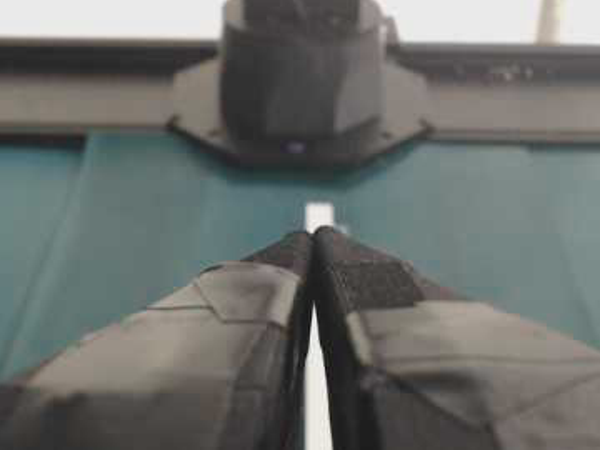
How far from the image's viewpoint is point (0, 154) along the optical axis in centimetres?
74.1

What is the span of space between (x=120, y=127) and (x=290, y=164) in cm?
13.9

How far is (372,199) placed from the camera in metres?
0.68

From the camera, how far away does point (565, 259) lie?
62.7 centimetres

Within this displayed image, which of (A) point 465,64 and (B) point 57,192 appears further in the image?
(A) point 465,64

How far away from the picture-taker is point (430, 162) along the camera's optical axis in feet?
2.38

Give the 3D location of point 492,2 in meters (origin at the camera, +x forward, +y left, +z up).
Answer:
(1.497, -0.274, 0.316)

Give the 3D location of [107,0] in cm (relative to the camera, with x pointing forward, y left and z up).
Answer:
(147.2, 26.8, 31.2)

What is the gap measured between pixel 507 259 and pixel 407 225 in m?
0.07

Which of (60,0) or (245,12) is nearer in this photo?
(245,12)

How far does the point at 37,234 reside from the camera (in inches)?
25.51

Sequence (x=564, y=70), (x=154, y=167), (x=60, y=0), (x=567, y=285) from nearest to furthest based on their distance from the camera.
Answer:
1. (x=567, y=285)
2. (x=154, y=167)
3. (x=564, y=70)
4. (x=60, y=0)

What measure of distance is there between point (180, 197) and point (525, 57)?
13.94 inches

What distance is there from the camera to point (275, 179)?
705mm

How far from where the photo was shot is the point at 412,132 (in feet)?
2.47

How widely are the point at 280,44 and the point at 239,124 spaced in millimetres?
70

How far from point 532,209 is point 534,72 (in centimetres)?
24.1

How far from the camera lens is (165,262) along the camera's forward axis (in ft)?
2.02

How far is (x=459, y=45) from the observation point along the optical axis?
2.905 ft

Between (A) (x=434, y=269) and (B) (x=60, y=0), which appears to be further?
(B) (x=60, y=0)

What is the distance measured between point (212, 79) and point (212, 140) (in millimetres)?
99

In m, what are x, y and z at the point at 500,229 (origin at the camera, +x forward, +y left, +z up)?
(0.654, -0.124, -0.003)

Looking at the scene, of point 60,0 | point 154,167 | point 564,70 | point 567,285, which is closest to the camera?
point 567,285
